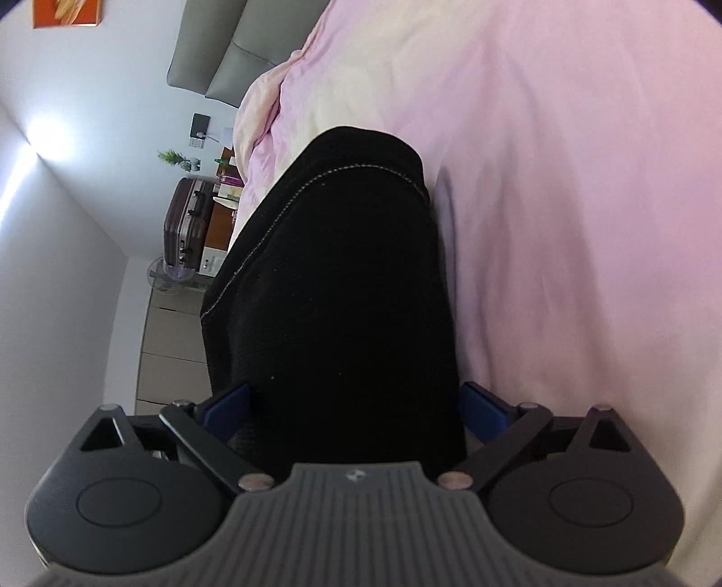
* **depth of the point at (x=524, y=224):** 13 centimeters.
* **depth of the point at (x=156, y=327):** 252 centimeters.
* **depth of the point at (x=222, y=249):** 168 centimeters.
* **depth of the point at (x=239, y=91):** 99 centimeters.
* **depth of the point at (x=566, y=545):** 4 centimeters.
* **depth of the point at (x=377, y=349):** 14 centimeters.
